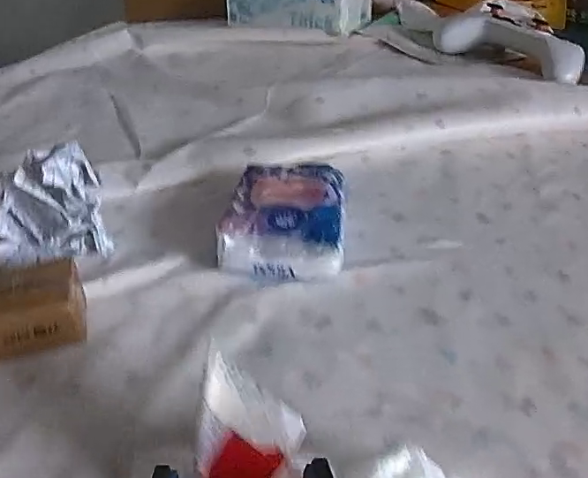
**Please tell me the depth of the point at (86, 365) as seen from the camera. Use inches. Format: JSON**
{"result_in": 8.0}

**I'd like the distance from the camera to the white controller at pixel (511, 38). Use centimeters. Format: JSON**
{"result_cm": 47.4}

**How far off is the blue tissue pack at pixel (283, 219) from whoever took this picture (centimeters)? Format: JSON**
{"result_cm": 24.3}

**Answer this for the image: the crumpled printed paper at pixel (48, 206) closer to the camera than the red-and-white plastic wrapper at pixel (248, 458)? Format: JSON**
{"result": false}

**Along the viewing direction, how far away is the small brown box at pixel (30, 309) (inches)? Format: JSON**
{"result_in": 7.6}

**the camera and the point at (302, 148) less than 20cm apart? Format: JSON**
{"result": false}

